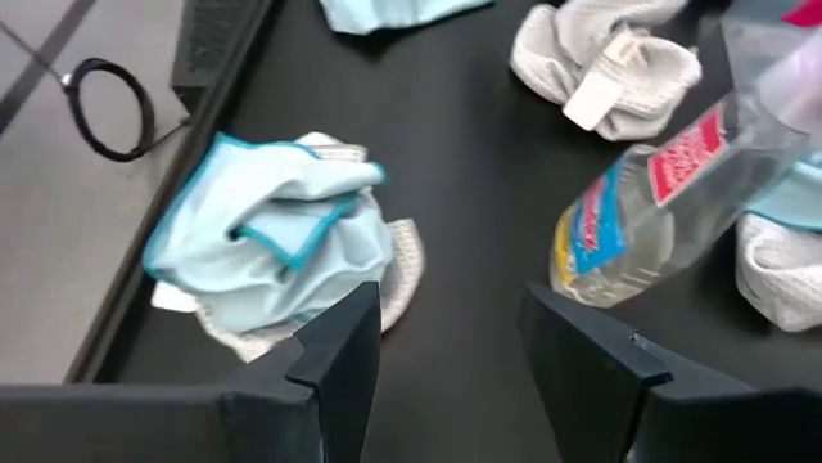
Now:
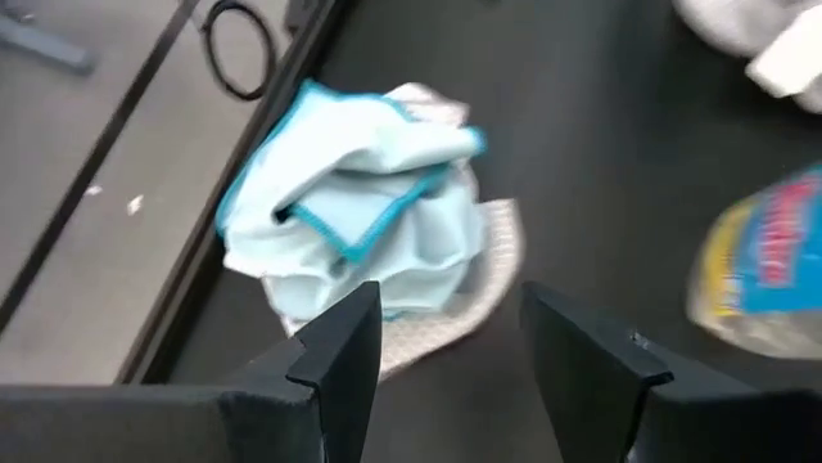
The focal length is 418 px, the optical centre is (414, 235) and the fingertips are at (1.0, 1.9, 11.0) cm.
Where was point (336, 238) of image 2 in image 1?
[280, 250]
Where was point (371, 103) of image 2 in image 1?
[285, 148]
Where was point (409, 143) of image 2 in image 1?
[326, 175]
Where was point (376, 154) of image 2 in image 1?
[304, 184]
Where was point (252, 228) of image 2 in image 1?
[203, 250]
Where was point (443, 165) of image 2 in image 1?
[354, 193]
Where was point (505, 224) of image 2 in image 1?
[407, 238]
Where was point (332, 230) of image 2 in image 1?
[276, 244]
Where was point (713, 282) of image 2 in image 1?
[561, 260]
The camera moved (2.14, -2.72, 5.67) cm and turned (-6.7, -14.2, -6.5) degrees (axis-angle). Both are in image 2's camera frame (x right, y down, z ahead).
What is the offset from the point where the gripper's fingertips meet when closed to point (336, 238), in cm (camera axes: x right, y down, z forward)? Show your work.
Match in image 1: (280, 250)
Lens distortion: small
Corrected for the turn = (280, 250) rotated by (6.7, 14.2, 6.5) degrees = (389, 192)
Parallax in x = 389 - 336 = 53 px
Pixels from centre = 389 - 414 = -25 px
Depth = (focal length * move right - pixels from centre * move ahead) / parallax = (418 * 2.14 - (-25) * 5.67) / 53 = (894.52 - (-141.75)) / 53 = 1036.27 / 53 = 19.6 cm
Right of the camera = (x - centre x) * depth / focal length = (336 - 414) * 19.6 / 418 = -3.7 cm
Down from the camera = (y - centre y) * depth / focal length = (238 - 235) * 19.6 / 418 = 0.1 cm
Offset = (right, down, depth) - fingertips = (-3.7, 0.1, 19.6) - (1.0, 1.9, 11.0) = (-4.7, -1.8, 8.6) cm
Would the fingertips close on that exact spot? no
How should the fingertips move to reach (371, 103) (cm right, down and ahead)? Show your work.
Match in image 1: (285, 148)
Lens distortion: small
Corrected for the turn = (285, 148) rotated by (6.7, 14.2, 6.5) degrees = (403, 92)
Parallax in x = 403 - 371 = 32 px
Pixels from centre = 403 - 414 = -11 px
Depth = (focal length * move right - pixels from centre * move ahead) / parallax = (418 * 2.14 - (-11) * 5.67) / 32 = (894.52 - (-62.37)) / 32 = 956.89 / 32 = 29.9 cm
Right of the camera = (x - centre x) * depth / focal length = (371 - 414) * 29.9 / 418 = -3.1 cm
Down from the camera = (y - centre y) * depth / focal length = (103 - 235) * 29.9 / 418 = -9.4 cm
Offset = (right, down, depth) - fingertips = (-3.1, -9.4, 29.9) - (1.0, 1.9, 11.0) = (-4.1, -11.3, 18.9) cm
Would the fingertips close on that exact spot? no
